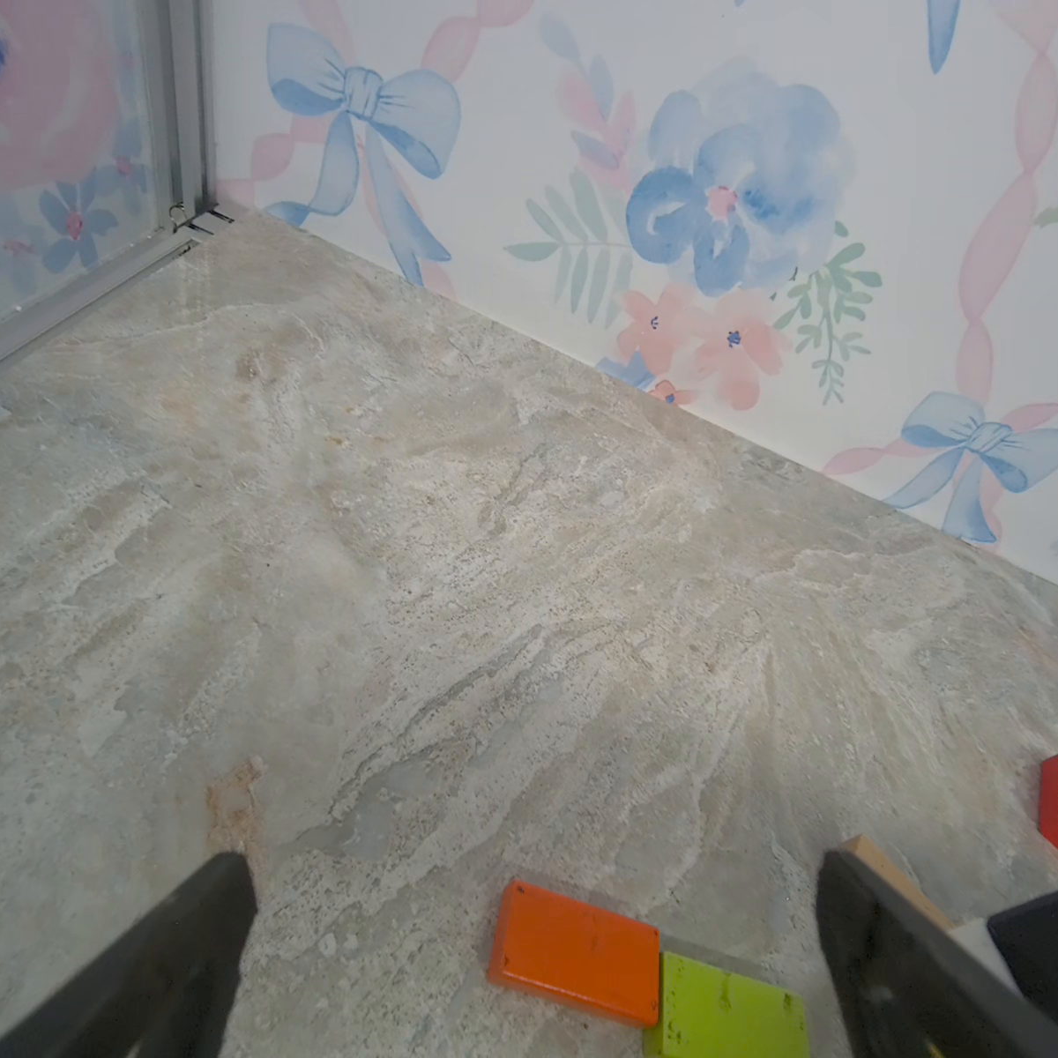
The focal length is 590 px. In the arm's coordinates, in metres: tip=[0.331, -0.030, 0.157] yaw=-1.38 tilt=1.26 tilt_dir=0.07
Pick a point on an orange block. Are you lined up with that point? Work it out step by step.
Orange block: pixel (569, 953)
Where the gripper would land if lowered vertically: (385, 1016)
Error right in the image: about 0.059 m
Error up in the image: about 0.017 m
Image right, in the arm's axes = (cos(yaw), sin(yaw)) = (cos(-1.38), sin(-1.38)) = (0.190, -0.982)
Image up, in the arm's axes = (-sin(yaw), cos(yaw)) = (0.982, 0.190)
Move = error right * image right + error up * image up = 0.059 * (0.190, -0.982) + 0.017 * (0.982, 0.190) = (0.028, -0.055) m
Goal = tip + move = (0.331, -0.030) + (0.028, -0.055) = (0.359, -0.085) m
Distance to move = sqrt(0.028^2 + (-0.055)^2) = 0.062 m
Lined up (within 0.02 m)? 0.062 >= 0.02, so no
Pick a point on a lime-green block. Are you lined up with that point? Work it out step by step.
Lime-green block: pixel (728, 1016)
Where the gripper would land if lowered vertically: (385, 1016)
Error right in the image: about 0.121 m
Error up in the image: about 0.003 m
Image right, in the arm's axes = (cos(yaw), sin(yaw)) = (cos(-1.38), sin(-1.38)) = (0.190, -0.982)
Image up, in the arm's axes = (-sin(yaw), cos(yaw)) = (0.982, 0.190)
Move = error right * image right + error up * image up = 0.121 * (0.190, -0.982) + 0.003 * (0.982, 0.190) = (0.026, -0.118) m
Goal = tip + move = (0.331, -0.030) + (0.026, -0.118) = (0.357, -0.148) m
Distance to move = sqrt(0.026^2 + (-0.118)^2) = 0.121 m
Lined up (within 0.02 m)? 0.121 >= 0.02, so no
